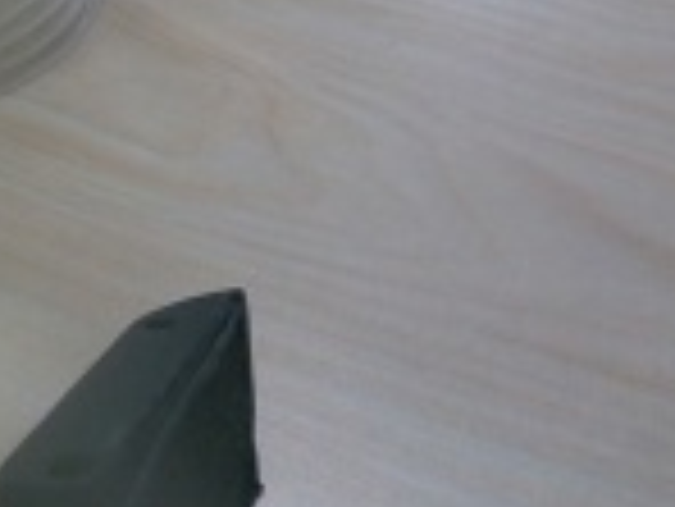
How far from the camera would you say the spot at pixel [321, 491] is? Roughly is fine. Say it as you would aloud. Sixteen centimetres
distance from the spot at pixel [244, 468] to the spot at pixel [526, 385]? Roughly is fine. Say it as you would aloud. Seven centimetres
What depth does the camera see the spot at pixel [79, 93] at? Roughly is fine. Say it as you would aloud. Twenty-three centimetres
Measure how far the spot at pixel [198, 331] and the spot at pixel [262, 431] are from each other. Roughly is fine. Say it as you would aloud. Eight centimetres
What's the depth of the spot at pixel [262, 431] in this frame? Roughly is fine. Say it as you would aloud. Seventeen centimetres
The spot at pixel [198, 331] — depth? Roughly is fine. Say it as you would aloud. Nine centimetres
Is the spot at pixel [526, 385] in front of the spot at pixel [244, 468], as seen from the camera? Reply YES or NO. NO
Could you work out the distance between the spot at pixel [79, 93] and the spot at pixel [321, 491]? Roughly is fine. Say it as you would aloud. Twelve centimetres
